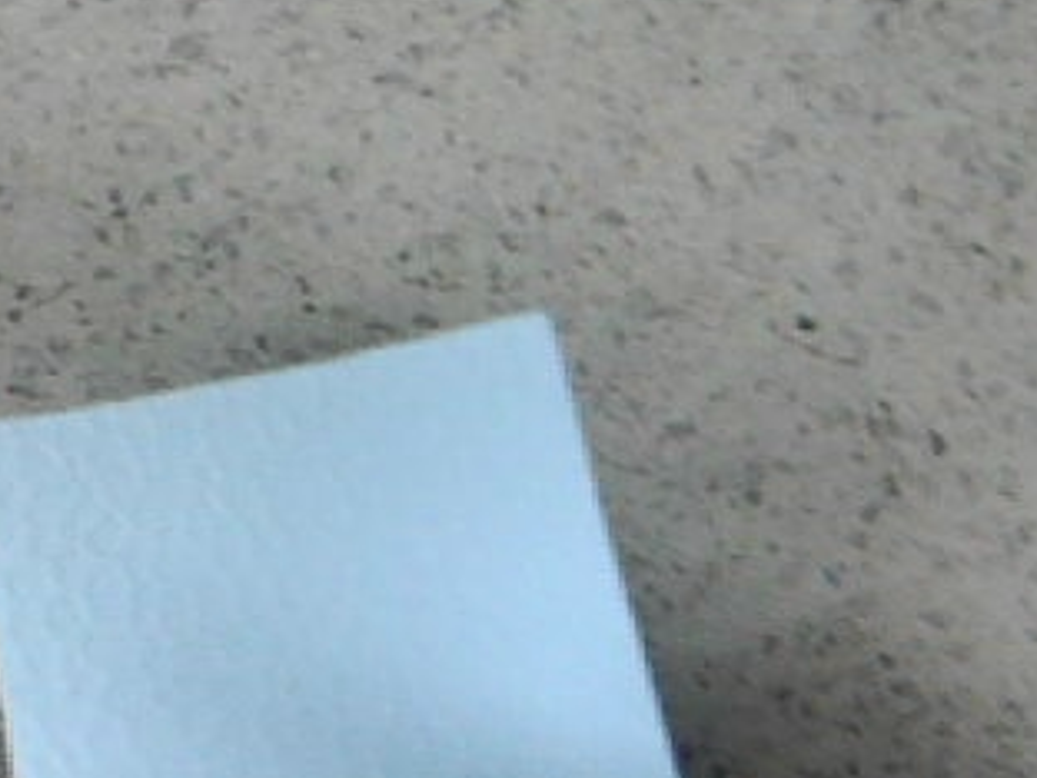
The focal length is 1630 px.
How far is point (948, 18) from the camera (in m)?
0.241
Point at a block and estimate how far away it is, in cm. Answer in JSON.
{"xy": [330, 716], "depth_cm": 14.9}
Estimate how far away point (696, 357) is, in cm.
22.6
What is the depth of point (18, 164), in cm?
21.7
